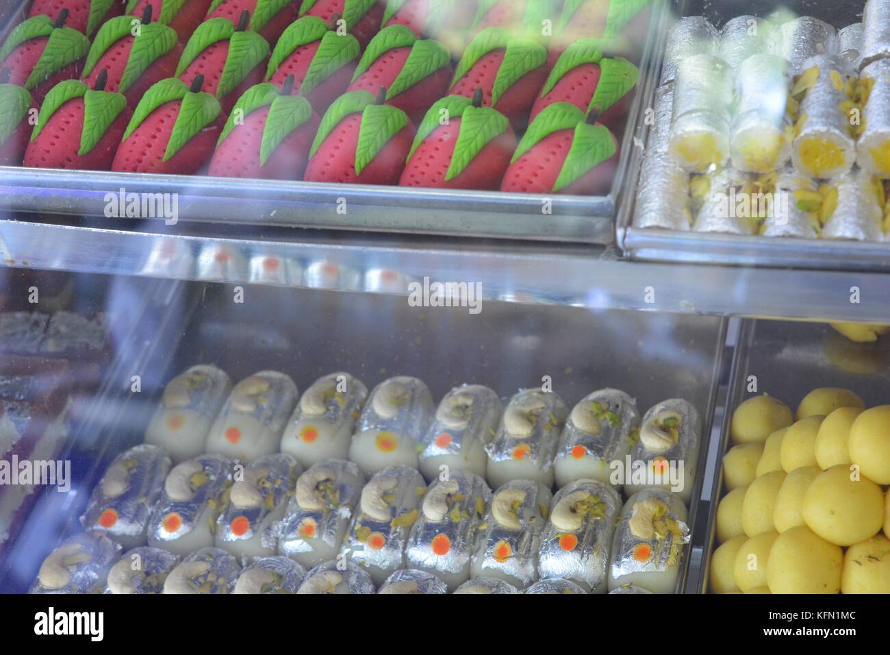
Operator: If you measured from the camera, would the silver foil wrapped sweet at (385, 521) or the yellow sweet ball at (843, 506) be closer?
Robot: The yellow sweet ball is closer.
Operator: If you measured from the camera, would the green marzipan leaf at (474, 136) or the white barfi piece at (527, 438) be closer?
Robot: The green marzipan leaf is closer.
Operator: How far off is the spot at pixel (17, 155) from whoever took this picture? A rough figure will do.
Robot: It's roughly 70 centimetres from the lens.
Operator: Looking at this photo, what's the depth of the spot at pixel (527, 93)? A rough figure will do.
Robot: I'd estimate 70 centimetres.
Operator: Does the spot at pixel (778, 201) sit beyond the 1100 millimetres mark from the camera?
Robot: no
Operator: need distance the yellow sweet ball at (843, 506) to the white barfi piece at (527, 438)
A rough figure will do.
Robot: Approximately 18 centimetres.
